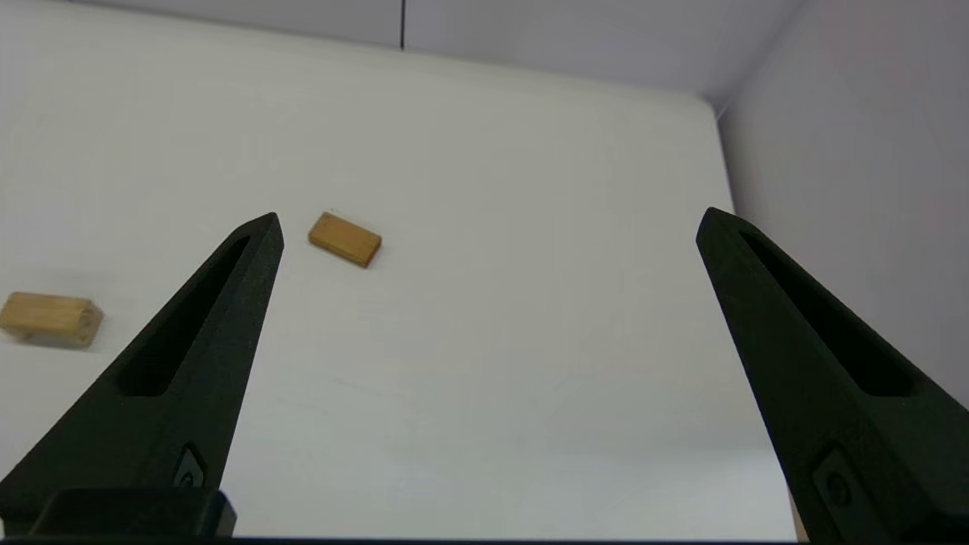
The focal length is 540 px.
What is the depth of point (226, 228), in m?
0.48
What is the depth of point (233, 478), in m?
0.38
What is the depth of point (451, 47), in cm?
60.3
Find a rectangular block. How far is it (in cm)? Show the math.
Location: (342, 237)
Endpoints: (314, 225), (374, 253)
Span in the image = √((374 − 314)² + (253 − 225)²) = 66 px
True span ≈ 5.9 cm
Distance from the camera = focal length × true span / span in the image = 540 × 5.9 / 66 = 48.3 cm
